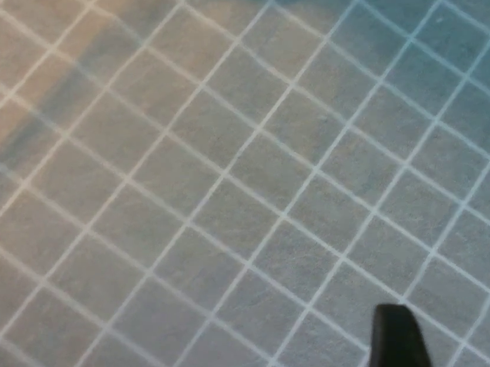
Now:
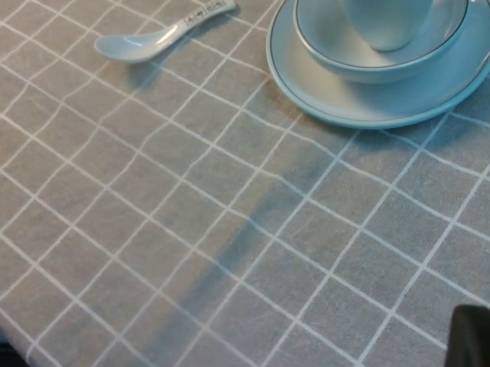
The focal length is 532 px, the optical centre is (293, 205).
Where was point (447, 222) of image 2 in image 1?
[284, 87]
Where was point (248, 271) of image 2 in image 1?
[72, 126]
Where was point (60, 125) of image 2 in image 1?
out of view
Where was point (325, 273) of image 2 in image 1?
[158, 132]
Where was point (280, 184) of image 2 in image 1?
[109, 30]
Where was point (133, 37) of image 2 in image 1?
out of view
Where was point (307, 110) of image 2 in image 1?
out of view
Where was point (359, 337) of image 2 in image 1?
[190, 198]
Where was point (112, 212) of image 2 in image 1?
out of view
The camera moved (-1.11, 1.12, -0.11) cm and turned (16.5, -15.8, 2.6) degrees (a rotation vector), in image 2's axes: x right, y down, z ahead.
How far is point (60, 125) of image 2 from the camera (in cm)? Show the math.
In image 1: out of view, so can't triangulate
Estimated depth ~ 46.4 cm
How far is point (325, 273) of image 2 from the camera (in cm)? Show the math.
In image 1: (158, 132)
Lens distortion: small
Without the rotation = (158, 132) rotated by (-16.5, 15.8, -2.6) degrees = (309, 290)
Parallax in y = 290 - 273 = 17 px
Pixels from centre = 290 - 205 = 85 px
Depth = (focal length * move down - pixels from centre * move ahead) / parallax = (532 * 1.12 - 85 * (-0.11)) / 17 = (595.84 - (-9.35)) / 17 = 605.19 / 17 = 35.6 cm
